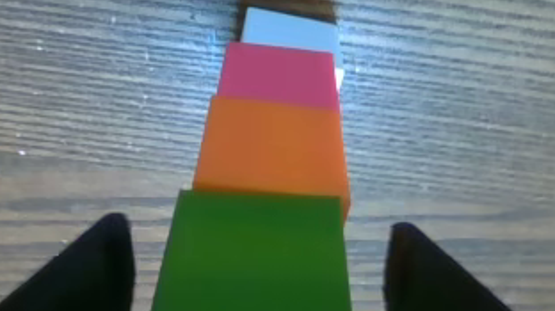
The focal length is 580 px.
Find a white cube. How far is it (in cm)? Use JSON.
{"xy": [292, 31], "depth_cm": 16.1}
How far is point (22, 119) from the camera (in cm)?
18.5
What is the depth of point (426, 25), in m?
0.162
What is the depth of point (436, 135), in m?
0.181
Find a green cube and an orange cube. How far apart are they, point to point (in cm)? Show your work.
Green cube: at (255, 285), depth: about 7.7 cm
Orange cube: at (274, 151), depth: about 10.2 cm
Difference in the image plane: about 1.5 cm
Depth difference = 10.2 - 7.7 = 2.5 cm
Total distance = sqrt(difference in the image plane^2 + depth difference^2) = sqrt(1.5^2 + 2.5^2) = 2.9 cm
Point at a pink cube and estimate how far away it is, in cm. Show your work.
Pixel: (280, 77)
Opposite edges: (223, 68), (334, 81)
Span in pixels = sqrt((334 - 223)^2 + (81 - 68)^2) = 112 px
Actual span: about 2.4 cm
Depth = focal length * actual span / span in pixels = 580 * 2.4 / 112 = 12.4 cm
